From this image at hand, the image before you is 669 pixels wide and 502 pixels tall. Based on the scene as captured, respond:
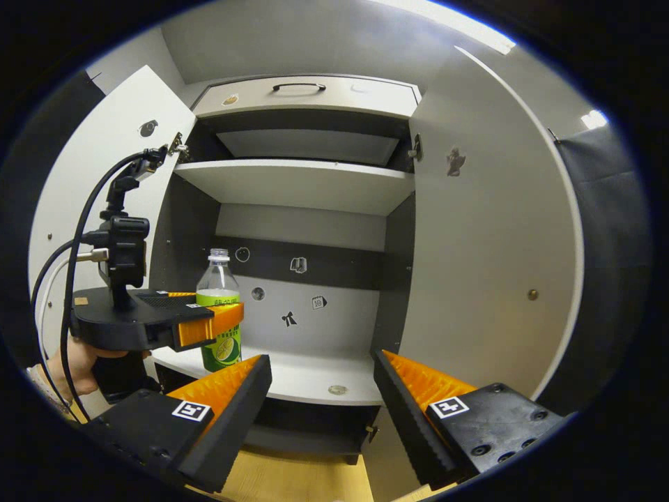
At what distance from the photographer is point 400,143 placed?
463 mm

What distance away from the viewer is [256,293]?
0.561 metres

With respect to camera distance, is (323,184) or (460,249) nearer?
(460,249)

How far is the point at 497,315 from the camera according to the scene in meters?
0.137

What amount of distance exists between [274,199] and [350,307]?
0.375 meters

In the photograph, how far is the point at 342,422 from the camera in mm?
450

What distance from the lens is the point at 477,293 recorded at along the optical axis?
0.558 feet

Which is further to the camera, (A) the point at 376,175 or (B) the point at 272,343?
(B) the point at 272,343

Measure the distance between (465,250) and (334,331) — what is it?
1.513 feet

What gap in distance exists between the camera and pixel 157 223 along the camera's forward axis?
318 millimetres

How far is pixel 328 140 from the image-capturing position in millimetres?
498

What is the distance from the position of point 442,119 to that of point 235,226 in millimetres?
562

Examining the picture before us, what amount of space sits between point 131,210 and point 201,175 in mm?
176

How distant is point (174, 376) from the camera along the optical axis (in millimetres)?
343

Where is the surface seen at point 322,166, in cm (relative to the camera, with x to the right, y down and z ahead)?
(-1.8, -16.3, 35.2)

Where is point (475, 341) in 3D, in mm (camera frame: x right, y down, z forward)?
(128, 90, 154)

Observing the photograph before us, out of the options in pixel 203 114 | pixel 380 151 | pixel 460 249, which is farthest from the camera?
pixel 380 151

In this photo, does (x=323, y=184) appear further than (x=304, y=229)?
No

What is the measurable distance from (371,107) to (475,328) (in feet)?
1.512

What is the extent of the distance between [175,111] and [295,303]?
59.5cm

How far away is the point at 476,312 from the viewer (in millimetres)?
166

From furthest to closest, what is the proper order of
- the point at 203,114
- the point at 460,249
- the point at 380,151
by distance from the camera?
1. the point at 380,151
2. the point at 203,114
3. the point at 460,249

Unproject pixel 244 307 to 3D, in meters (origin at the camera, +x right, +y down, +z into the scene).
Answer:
(-0.243, 0.174, 0.555)
